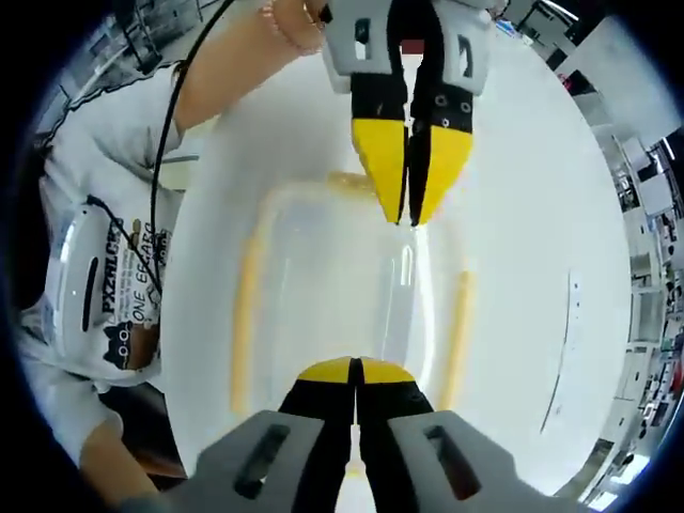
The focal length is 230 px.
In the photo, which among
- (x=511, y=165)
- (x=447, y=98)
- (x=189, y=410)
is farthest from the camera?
(x=511, y=165)

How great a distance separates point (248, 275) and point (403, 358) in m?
0.168

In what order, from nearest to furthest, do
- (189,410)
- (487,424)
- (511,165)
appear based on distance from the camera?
(189,410) < (487,424) < (511,165)

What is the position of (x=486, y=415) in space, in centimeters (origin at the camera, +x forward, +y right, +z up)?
(19.8, 16.7, -19.5)

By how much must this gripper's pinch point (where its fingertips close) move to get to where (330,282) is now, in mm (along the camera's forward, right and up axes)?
(76, -32, 35)

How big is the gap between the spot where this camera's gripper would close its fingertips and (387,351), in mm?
80

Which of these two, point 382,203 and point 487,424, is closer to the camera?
point 382,203

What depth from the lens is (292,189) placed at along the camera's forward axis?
21.3cm

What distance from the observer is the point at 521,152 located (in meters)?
0.271

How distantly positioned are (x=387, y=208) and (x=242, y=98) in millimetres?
298

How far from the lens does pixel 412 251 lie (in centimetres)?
21.7

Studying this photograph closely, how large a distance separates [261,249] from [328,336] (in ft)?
0.335

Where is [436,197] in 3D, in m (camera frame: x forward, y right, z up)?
(0.096, 0.038, 0.029)

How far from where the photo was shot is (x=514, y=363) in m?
0.212

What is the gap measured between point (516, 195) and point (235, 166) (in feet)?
1.201

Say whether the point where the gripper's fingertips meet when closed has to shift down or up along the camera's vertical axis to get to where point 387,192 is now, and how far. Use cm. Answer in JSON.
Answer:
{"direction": "up", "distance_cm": 8.5}

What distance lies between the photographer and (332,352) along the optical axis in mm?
194

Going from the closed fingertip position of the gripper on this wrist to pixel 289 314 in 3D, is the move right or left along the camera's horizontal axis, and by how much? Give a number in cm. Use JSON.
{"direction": "left", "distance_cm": 7.0}

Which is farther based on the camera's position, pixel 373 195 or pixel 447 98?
pixel 373 195

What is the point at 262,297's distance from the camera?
0.637 feet

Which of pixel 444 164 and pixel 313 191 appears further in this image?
pixel 313 191

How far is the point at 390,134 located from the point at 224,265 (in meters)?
0.189

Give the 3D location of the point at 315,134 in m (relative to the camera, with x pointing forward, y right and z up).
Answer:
(0.227, -0.044, 0.145)

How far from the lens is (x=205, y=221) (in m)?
0.198

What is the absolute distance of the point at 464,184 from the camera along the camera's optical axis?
239 mm

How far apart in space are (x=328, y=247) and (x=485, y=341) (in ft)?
0.658

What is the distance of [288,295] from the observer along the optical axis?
19.7 centimetres
